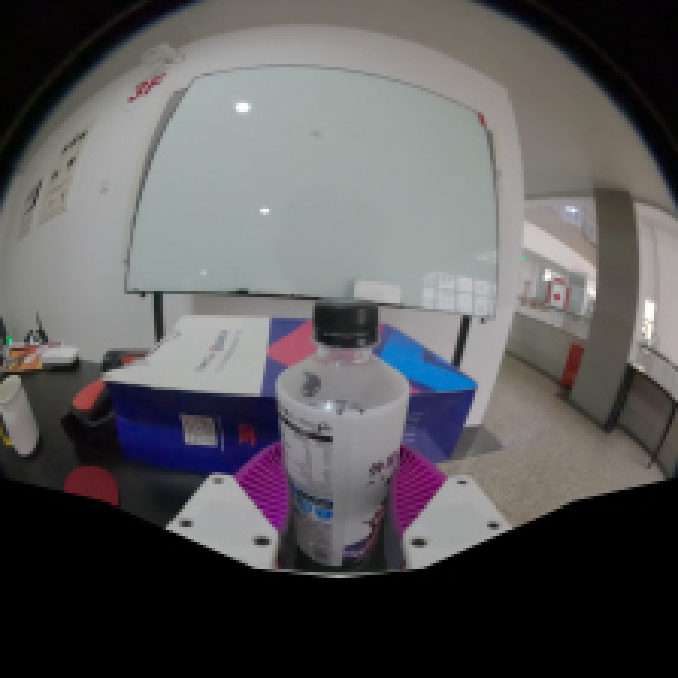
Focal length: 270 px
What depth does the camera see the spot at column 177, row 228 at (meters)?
Around 0.600 m.

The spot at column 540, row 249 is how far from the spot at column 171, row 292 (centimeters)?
Looks like 533.4 cm.

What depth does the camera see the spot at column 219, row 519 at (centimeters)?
About 6.9 cm from the camera.

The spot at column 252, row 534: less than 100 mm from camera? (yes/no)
yes

